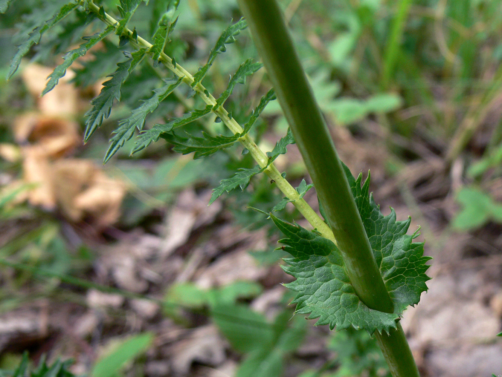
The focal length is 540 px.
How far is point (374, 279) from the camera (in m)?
0.072
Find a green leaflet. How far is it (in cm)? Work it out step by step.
Pixel: (334, 277)
Edge pixels: (287, 284), (429, 257)
Size in pixels = sqrt((429 - 287)^2 + (284 - 257)^2) = 145 px
True size ≈ 2.0 cm
Distance from the camera = focal length * true size / size in pixels = 540 * 2.0 / 145 = 7.4 cm
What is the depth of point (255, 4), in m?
0.063
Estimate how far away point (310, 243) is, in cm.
7.4
